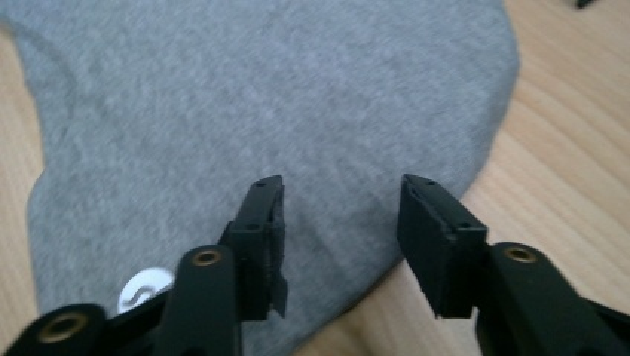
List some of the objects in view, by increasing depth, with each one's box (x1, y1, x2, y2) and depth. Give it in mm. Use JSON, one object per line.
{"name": "black object", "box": [397, 175, 630, 356], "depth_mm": 61}
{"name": "black object", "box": [6, 177, 288, 356], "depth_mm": 66}
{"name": "gray cloth", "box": [0, 0, 519, 355], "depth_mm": 132}

